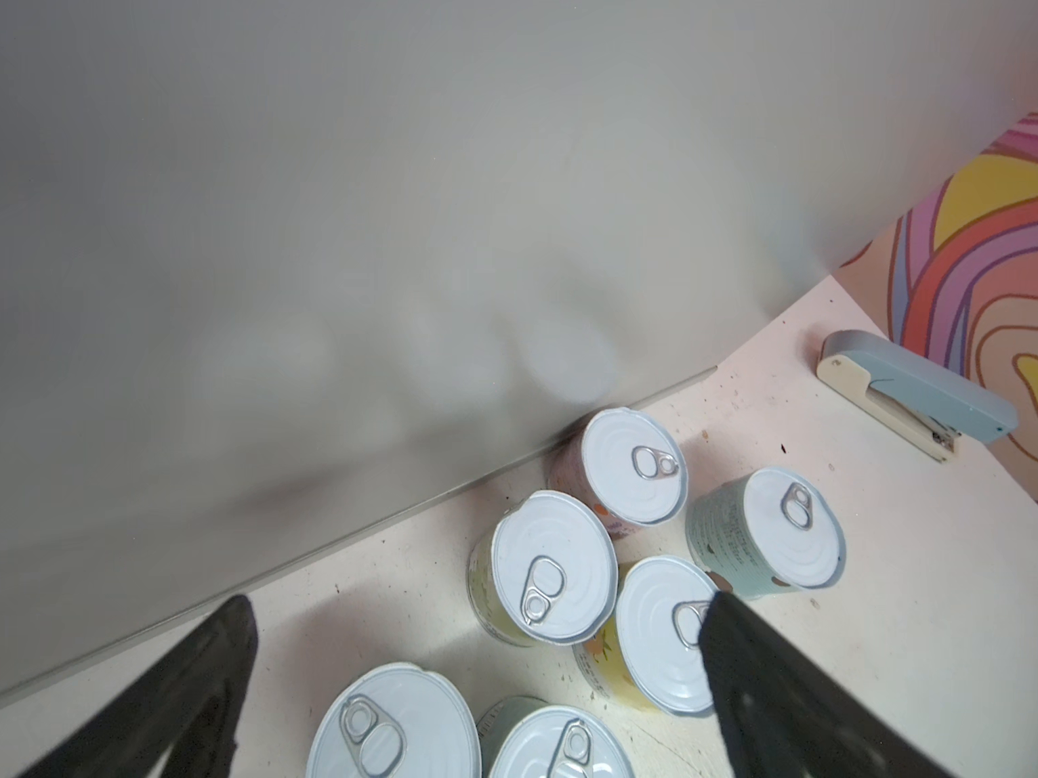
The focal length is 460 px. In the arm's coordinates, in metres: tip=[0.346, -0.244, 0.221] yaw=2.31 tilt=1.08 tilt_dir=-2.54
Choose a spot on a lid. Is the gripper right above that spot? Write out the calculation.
Lid: pixel (399, 722)
Spot straight below the gripper: (398, 664)
Offset right in the picture ≈ 0.002 m
Offset up in the picture ≈ -0.020 m
Picture right, in the arm's axes = (cos(yaw), sin(yaw)) = (cos(2.31), sin(2.31)) = (-0.674, 0.739)
Picture up, in the arm's axes = (-sin(yaw), cos(yaw)) = (-0.739, -0.674)
Move = offset right * picture right + offset up * picture up = 0.002 * (-0.674, 0.739) + (-0.020) * (-0.739, -0.674) = (0.013, 0.015) m
New position = tip + move = (0.346, -0.244) + (0.013, 0.015) = (0.359, -0.229) m
Length of the move = sqrt(0.013^2 + 0.015^2) = 0.01985 m
Lined up (within 0.02 m)? 0.01985 < 0.02, so yes
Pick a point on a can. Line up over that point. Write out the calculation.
Can: pixel (620, 468)
Spot straight below the gripper: (398, 664)
Offset right in the picture ≈ 0.132 m
Offset up in the picture ≈ 0.100 m
Picture right, in the arm's axes = (cos(yaw), sin(yaw)) = (cos(2.31), sin(2.31)) = (-0.674, 0.739)
Picture up, in the arm's axes = (-sin(yaw), cos(yaw)) = (-0.739, -0.674)
Move = offset right * picture right + offset up * picture up = 0.132 * (-0.674, 0.739) + 0.100 * (-0.739, -0.674) = (-0.163, 0.030) m
New position = tip + move = (0.346, -0.244) + (-0.163, 0.030) = (0.183, -0.214) m
Length of the move = sqrt((-0.163)^2 + 0.030^2) = 0.166 m
Already lined up (within 0.02 m)? 0.166 >= 0.02, so no
